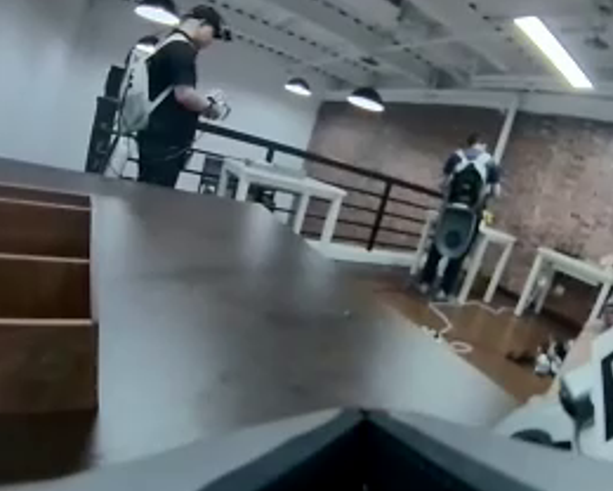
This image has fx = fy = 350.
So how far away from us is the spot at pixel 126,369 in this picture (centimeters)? 29
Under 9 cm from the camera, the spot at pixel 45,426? no
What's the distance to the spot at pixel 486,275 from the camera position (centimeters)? 417
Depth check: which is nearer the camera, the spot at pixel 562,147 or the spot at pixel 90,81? spot at pixel 562,147
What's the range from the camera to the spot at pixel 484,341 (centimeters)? 254
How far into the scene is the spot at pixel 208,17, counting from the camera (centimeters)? 179
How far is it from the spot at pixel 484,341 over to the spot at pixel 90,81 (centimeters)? 626
